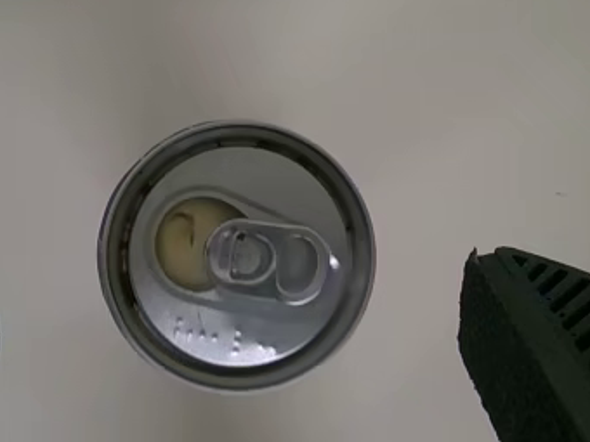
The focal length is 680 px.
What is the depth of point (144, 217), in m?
0.135
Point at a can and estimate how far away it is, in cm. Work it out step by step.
Pixel: (238, 248)
Opposite edges: (99, 256), (373, 256)
Apparent span = 373 - 99 = 274 px
Actual span ≈ 5.6 cm
Depth = focal length · actual span / apparent span = 680 · 5.6 / 274 = 13.9 cm
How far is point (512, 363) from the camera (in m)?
0.093
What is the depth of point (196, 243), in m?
0.136
